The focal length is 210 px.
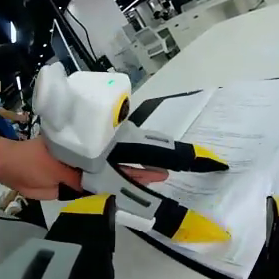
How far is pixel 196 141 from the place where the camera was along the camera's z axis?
0.308 meters

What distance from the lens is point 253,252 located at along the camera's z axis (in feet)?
0.457

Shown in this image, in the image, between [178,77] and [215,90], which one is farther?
[178,77]

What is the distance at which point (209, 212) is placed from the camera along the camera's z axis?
0.650ft

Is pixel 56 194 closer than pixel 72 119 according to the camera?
No

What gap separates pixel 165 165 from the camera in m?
0.231

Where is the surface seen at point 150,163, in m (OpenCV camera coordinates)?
(0.011, 0.026, 0.231)

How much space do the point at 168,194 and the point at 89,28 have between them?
4650 millimetres

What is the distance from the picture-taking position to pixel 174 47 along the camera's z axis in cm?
315.8

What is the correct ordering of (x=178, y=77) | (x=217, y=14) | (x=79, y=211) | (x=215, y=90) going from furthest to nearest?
(x=217, y=14) > (x=178, y=77) > (x=215, y=90) > (x=79, y=211)

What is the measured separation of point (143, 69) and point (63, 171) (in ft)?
13.584

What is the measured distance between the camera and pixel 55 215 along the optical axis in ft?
1.451

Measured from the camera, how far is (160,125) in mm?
437

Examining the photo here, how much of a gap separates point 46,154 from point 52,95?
68 mm

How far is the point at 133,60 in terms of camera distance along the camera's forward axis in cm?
405.8

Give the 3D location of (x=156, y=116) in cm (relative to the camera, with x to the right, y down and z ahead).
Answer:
(4.0, -5.4, 49.2)

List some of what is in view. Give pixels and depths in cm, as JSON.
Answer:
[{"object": "page", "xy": [249, 123], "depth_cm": 25.9}]

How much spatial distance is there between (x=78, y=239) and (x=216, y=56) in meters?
0.622
